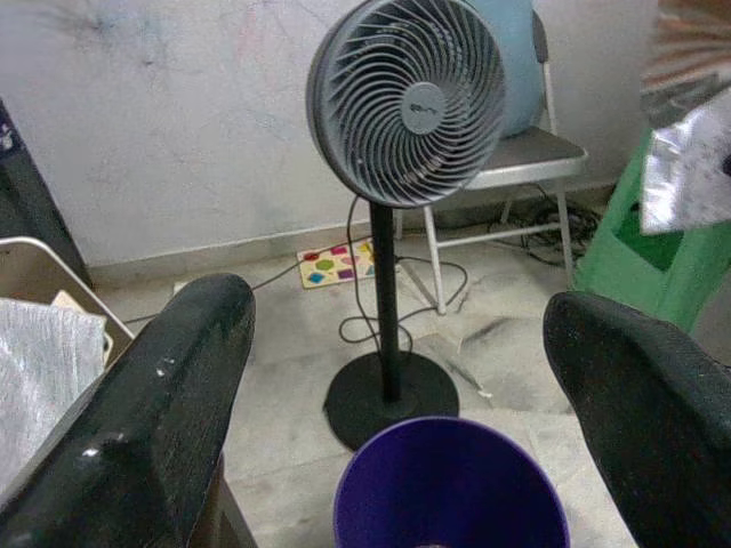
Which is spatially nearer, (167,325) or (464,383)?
(167,325)

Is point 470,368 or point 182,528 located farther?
point 470,368

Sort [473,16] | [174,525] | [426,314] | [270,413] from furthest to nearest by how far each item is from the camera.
[426,314]
[270,413]
[473,16]
[174,525]

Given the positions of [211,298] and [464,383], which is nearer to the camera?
[211,298]

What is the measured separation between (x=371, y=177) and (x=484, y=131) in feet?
0.557

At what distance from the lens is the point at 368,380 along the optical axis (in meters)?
1.061

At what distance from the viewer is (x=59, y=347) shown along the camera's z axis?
0.222m

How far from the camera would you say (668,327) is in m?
0.076

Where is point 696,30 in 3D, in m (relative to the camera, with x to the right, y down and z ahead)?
(0.563, -0.417, 0.799)

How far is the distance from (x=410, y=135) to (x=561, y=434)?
71.6 cm

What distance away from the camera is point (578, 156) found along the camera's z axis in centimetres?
113.0

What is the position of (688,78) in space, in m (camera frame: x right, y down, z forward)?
(0.556, -0.339, 0.807)

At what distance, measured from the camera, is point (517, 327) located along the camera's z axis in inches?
47.69

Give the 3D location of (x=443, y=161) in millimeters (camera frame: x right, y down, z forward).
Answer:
(101, -149, 623)

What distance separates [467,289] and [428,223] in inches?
9.40

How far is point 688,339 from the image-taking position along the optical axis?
7.3 cm

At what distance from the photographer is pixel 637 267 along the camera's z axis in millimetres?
1040

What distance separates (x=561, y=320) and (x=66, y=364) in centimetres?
22.0

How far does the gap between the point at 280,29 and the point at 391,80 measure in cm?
78.3

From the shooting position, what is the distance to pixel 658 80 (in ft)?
2.872

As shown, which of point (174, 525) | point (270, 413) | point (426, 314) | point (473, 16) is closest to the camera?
point (174, 525)

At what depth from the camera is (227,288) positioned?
9.0 centimetres

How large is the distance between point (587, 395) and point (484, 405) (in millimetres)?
993
